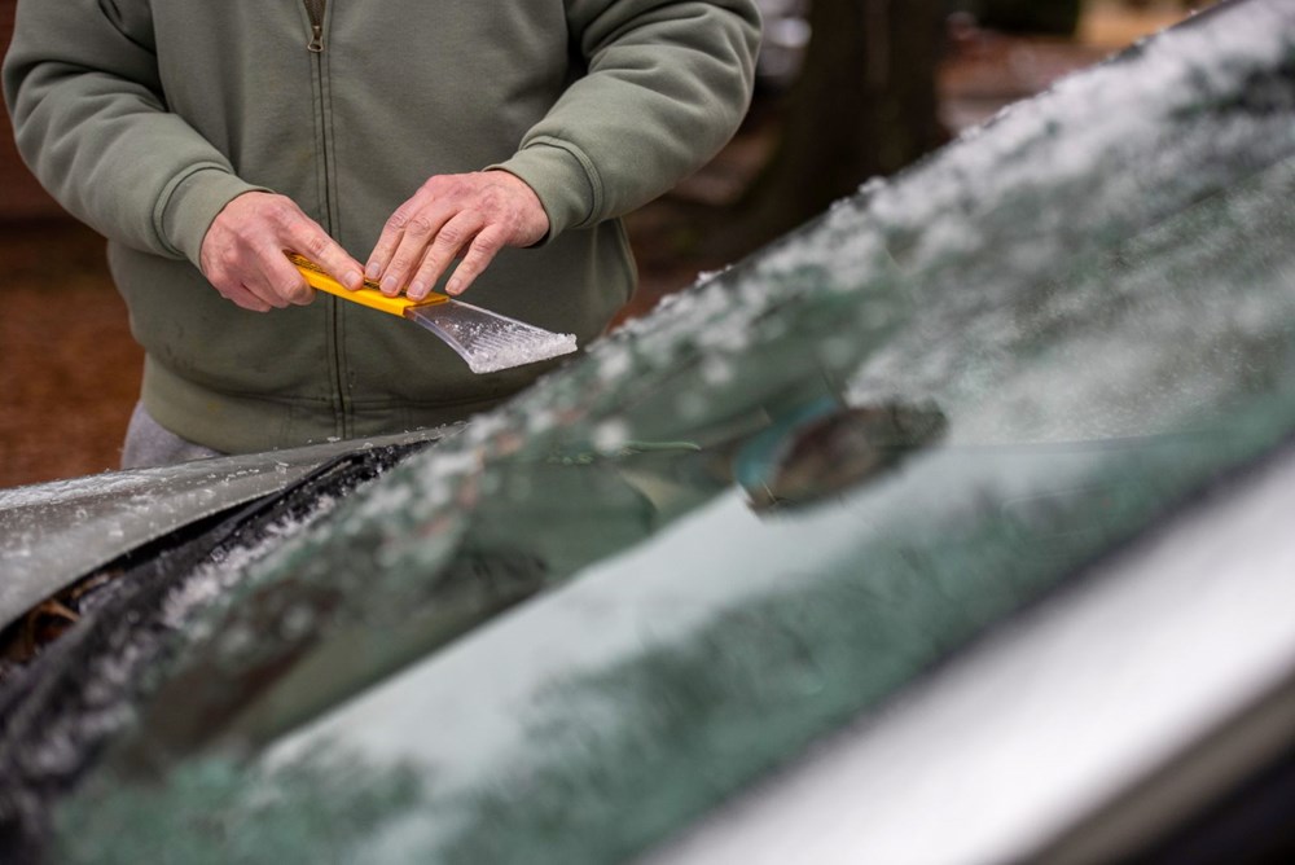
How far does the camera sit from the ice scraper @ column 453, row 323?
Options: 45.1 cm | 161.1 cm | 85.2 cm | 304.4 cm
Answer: 161.1 cm
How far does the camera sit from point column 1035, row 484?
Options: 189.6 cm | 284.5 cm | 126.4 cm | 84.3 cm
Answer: 126.4 cm
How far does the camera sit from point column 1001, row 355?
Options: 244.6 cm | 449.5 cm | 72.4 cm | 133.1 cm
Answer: 133.1 cm
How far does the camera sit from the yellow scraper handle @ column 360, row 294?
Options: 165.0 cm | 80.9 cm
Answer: 165.0 cm
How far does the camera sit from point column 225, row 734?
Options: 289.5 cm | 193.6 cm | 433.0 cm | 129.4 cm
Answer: 129.4 cm
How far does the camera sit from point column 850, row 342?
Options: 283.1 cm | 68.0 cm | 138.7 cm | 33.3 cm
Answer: 138.7 cm
